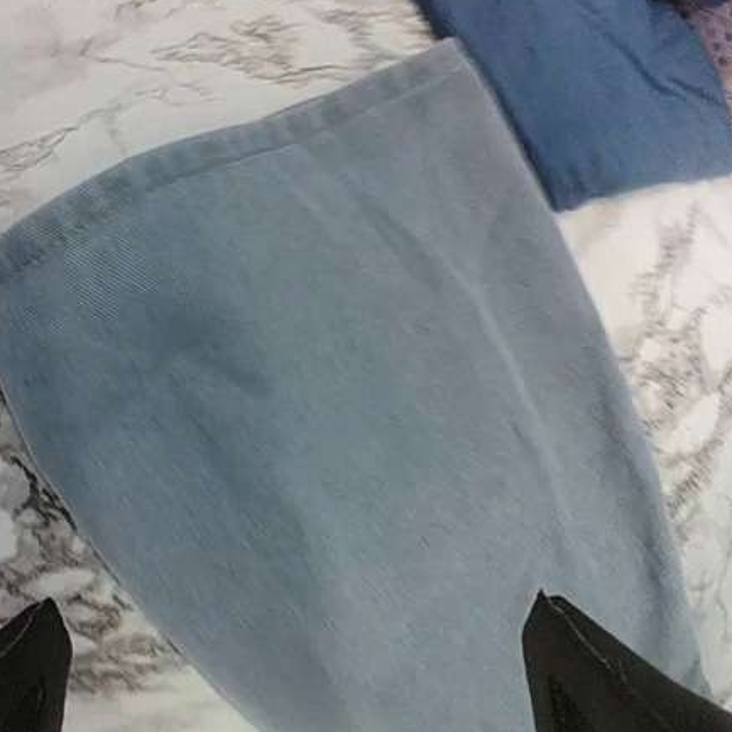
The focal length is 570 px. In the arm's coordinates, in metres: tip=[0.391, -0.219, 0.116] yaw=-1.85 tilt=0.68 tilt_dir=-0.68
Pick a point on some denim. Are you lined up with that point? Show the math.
Denim: pixel (305, 362)
Spot straight below the gripper: (210, 550)
Gap right in the picture: about 0.034 m
Gap up in the picture: about 0.067 m
Picture right, in the arm's axes = (cos(yaw), sin(yaw)) = (cos(-1.85), sin(-1.85)) = (-0.276, -0.961)
Picture up, in the arm's axes = (-sin(yaw), cos(yaw)) = (0.961, -0.276)
Move = gap right * picture right + gap up * picture up = 0.034 * (-0.276, -0.961) + 0.067 * (0.961, -0.276) = (0.055, -0.051) m
Target = tip + move = (0.391, -0.219) + (0.055, -0.051) = (0.446, -0.270) m
Distance to move = sqrt(0.055^2 + (-0.051)^2) = 0.075 m
Lined up (within 0.02 m)? 0.075 >= 0.02, so no
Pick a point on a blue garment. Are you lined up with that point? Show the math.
Blue garment: pixel (609, 88)
Spot straight below the gripper: (210, 550)
Gap right in the picture: about 0.226 m
Gap up in the picture: about 0.234 m
Picture right, in the arm's axes = (cos(yaw), sin(yaw)) = (cos(-1.85), sin(-1.85)) = (-0.276, -0.961)
Picture up, in the arm's axes = (-sin(yaw), cos(yaw)) = (0.961, -0.276)
Move = gap right * picture right + gap up * picture up = 0.226 * (-0.276, -0.961) + 0.234 * (0.961, -0.276) = (0.162, -0.282) m
Target = tip + move = (0.391, -0.219) + (0.162, -0.282) = (0.553, -0.501) m
Distance to move = sqrt(0.162^2 + (-0.282)^2) = 0.325 m
Lined up (within 0.02 m)? 0.325 >= 0.02, so no
